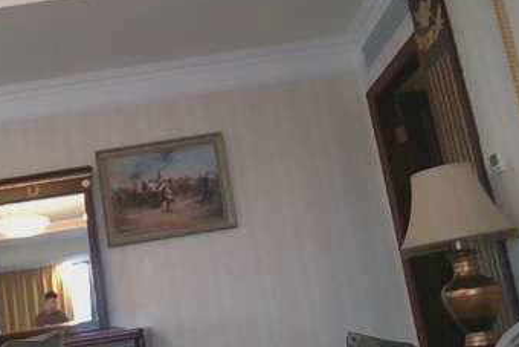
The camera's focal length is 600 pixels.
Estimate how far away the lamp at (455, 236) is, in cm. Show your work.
Real span ≈ 55.6 cm
Edges: (415, 173), (500, 304)
Span in pixels = √((500 - 415)² + (304 - 173)²) = 156 px
Distance from the camera = focal length × real span / span in pixels = 600 × 55.6 / 156 = 213.8 cm
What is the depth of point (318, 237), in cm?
341.7
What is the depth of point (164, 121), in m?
3.563
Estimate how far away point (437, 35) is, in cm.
254.0
